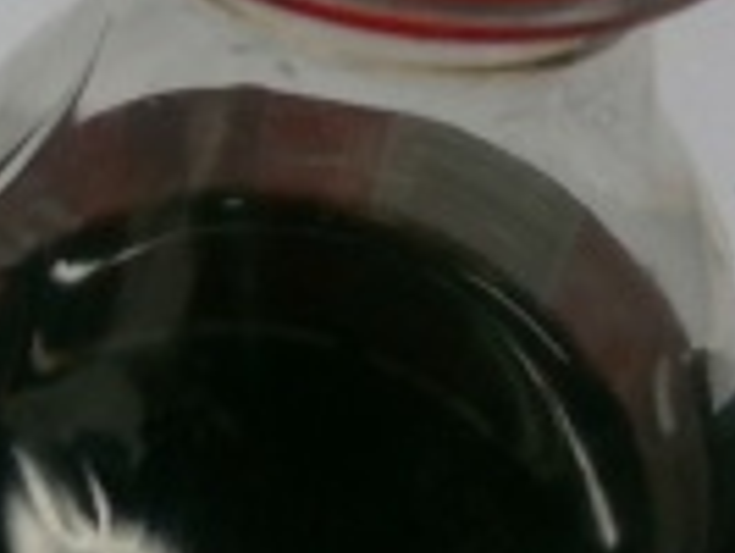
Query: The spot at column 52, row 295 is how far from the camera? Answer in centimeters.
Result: Approximately 7 centimeters
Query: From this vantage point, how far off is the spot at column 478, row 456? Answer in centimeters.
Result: Approximately 7 centimeters
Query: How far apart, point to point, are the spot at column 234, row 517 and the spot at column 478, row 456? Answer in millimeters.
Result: Approximately 14 millimeters
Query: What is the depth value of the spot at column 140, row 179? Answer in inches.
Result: Approximately 3 inches
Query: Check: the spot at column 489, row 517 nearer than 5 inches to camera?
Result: Yes
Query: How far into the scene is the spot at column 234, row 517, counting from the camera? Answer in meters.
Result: Approximately 0.06 meters
